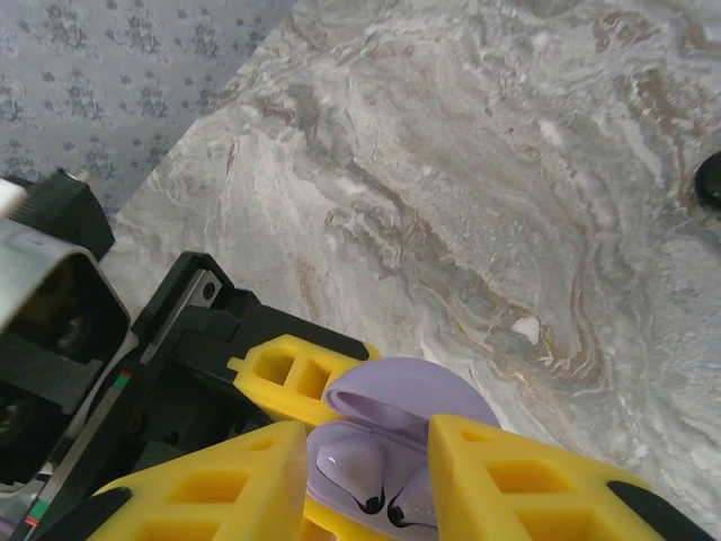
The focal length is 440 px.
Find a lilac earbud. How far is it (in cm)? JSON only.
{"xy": [352, 462], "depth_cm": 10.4}
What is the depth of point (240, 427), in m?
0.152
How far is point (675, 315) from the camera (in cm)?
30.0
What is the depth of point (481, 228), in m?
0.382
